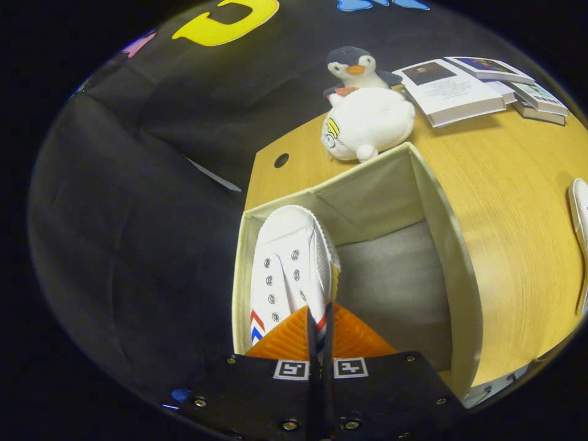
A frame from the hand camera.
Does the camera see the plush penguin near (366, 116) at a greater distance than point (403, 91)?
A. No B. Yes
A
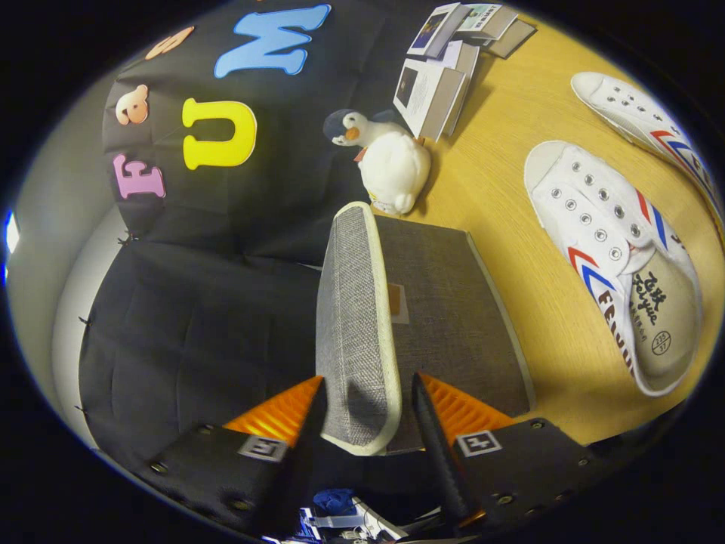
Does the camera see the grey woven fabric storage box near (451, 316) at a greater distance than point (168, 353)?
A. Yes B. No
B
